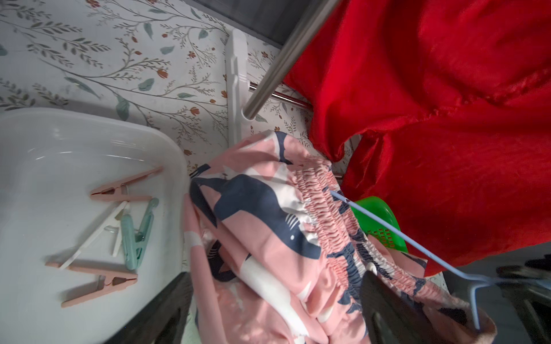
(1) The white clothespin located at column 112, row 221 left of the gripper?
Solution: yes
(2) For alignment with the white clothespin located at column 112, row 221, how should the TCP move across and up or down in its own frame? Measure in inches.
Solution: The sideways and vertical offset from the gripper's axis to the white clothespin located at column 112, row 221 is 7.3 inches to the left and 2.3 inches down.
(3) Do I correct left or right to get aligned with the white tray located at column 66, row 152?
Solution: Relative to my fingers, the white tray located at column 66, row 152 is on my left.
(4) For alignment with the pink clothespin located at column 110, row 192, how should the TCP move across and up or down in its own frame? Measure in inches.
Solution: To line the gripper up with the pink clothespin located at column 110, row 192 in its own frame, it should move 7.7 inches to the left and 1.4 inches down.
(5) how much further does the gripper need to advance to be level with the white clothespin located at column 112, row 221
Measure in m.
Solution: Measured along the approach axis, the fingertips are short of the white clothespin located at column 112, row 221 by 0.111 metres.
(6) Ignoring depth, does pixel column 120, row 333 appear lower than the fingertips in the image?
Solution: Yes.
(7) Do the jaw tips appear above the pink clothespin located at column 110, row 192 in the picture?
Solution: No.
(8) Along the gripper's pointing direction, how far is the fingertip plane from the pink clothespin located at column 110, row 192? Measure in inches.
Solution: Ignoring sideways offset, the pink clothespin located at column 110, row 192 is ahead of the fingertips along the tool axis by 5.2 inches.
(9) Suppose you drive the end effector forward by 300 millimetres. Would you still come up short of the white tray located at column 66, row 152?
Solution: no
